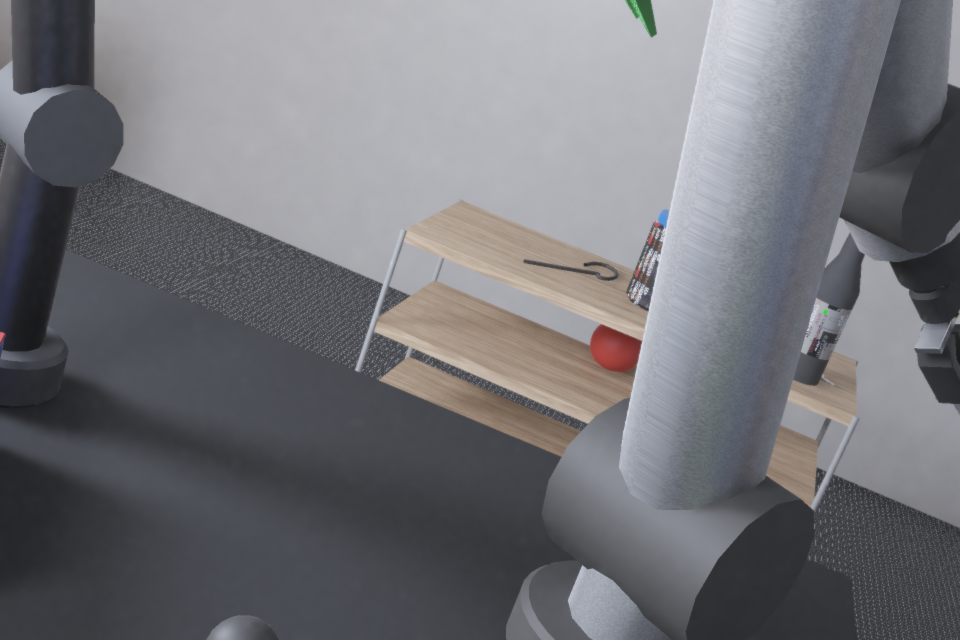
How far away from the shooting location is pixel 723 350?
645mm

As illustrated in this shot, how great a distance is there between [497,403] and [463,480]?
1.10 m

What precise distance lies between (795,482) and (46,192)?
1.25 meters

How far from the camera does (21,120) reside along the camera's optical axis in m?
0.77

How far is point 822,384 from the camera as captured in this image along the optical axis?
1.75m

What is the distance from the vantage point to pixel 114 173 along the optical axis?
3.94m

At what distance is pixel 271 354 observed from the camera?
3.479 ft

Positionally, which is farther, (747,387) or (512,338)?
(512,338)

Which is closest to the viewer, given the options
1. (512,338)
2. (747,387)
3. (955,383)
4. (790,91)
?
(790,91)

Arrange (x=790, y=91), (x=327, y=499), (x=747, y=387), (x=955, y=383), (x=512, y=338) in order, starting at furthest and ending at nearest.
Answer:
1. (x=512, y=338)
2. (x=955, y=383)
3. (x=327, y=499)
4. (x=747, y=387)
5. (x=790, y=91)

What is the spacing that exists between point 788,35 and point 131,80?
358.3 cm

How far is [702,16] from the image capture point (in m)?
3.38

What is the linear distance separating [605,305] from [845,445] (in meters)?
0.37

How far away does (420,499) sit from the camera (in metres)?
0.91

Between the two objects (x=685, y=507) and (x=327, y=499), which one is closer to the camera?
(x=685, y=507)

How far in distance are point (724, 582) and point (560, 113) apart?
2.95 m

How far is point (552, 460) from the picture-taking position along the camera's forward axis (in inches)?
41.32

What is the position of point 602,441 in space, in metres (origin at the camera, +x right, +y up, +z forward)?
(0.071, -0.071, 0.740)

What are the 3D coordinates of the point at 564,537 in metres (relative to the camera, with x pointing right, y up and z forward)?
(0.050, -0.129, 0.756)

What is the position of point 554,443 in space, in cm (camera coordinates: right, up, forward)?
(11.7, -19.3, 198.9)

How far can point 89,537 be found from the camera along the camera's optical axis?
735 mm

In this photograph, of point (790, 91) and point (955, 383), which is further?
point (955, 383)

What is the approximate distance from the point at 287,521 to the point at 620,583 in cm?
22.8
